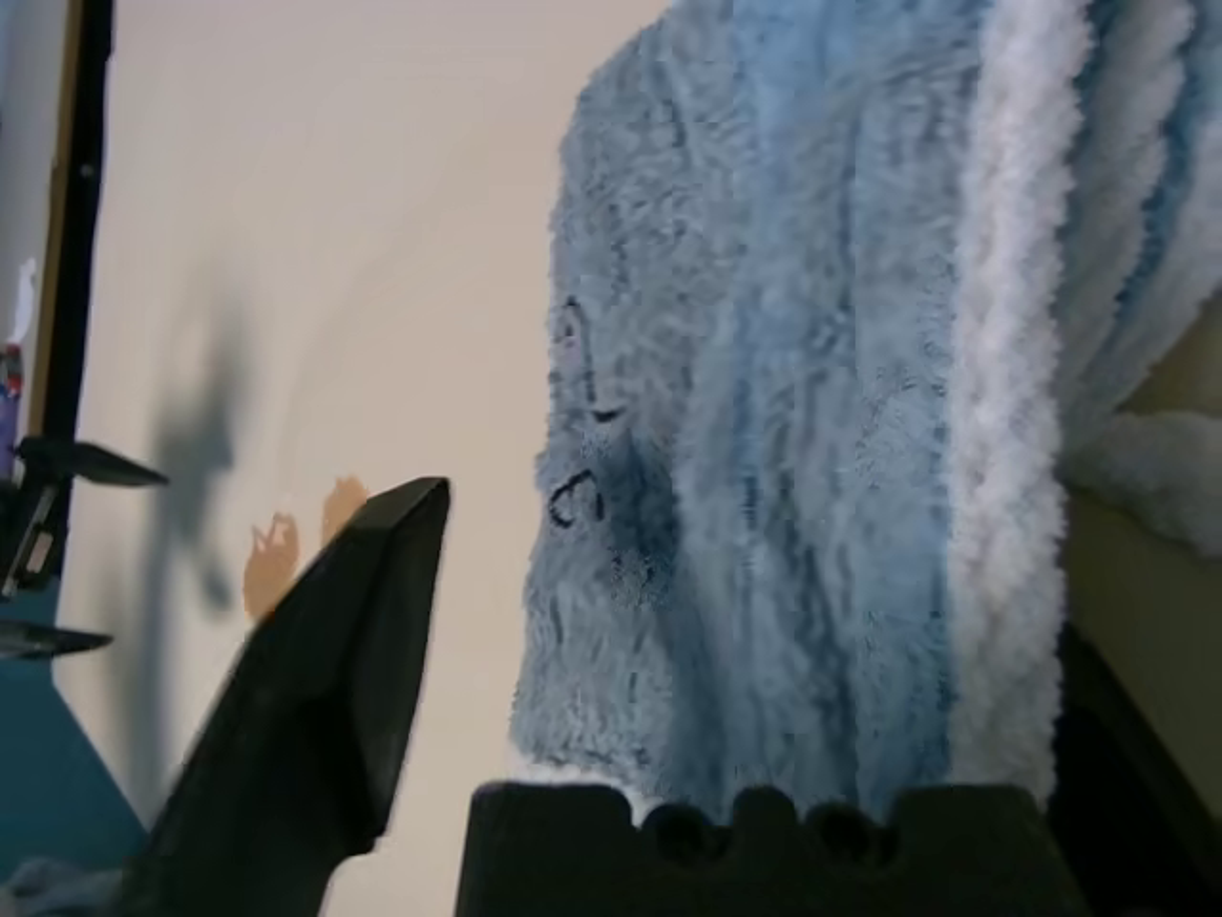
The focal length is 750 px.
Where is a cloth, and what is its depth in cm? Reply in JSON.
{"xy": [808, 562], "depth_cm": 9.7}
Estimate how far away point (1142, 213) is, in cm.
8.7
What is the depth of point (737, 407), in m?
0.11
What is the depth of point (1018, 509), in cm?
7.6
